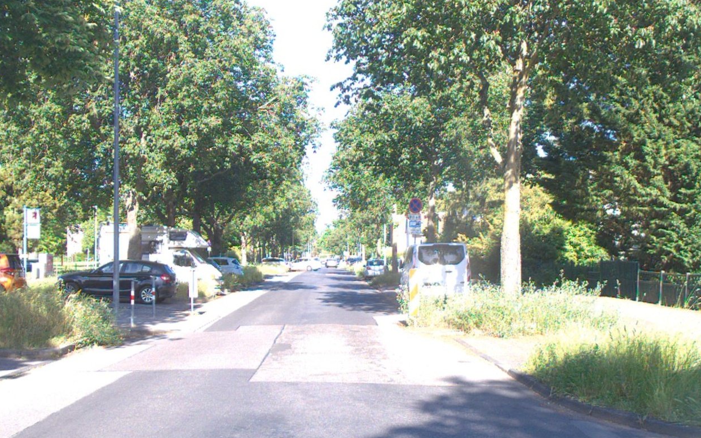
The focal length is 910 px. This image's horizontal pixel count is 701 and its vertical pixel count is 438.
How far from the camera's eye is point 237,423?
8461mm

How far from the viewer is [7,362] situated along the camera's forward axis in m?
14.1

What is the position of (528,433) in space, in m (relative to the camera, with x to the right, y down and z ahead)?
(1.62, 1.87, 8.29)

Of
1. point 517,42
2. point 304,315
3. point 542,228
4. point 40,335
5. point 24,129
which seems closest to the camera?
point 40,335

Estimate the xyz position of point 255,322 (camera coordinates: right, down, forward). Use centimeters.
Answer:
(-232, 241, 2222)

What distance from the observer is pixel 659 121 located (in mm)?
26899

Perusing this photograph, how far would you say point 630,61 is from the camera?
63.9 ft

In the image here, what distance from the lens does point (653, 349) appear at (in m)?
9.97

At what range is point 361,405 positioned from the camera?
9.63 meters

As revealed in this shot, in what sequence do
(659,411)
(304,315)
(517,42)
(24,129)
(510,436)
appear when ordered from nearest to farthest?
(510,436), (659,411), (517,42), (304,315), (24,129)

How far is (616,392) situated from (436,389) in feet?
7.52

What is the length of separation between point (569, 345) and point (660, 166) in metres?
16.9

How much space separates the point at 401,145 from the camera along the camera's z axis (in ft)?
129

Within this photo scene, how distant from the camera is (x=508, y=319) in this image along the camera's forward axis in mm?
18758

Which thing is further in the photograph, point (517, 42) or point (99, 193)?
point (99, 193)

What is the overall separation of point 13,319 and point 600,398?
1060 cm

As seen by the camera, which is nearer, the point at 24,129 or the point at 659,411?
the point at 659,411

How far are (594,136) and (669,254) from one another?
4.33 metres

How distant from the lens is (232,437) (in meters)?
7.88

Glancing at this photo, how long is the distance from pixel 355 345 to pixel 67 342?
512 cm

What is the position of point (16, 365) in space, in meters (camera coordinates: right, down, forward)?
(-5.13, 2.14, 13.78)

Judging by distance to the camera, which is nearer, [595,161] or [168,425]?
[168,425]

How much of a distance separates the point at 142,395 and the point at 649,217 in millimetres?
22029
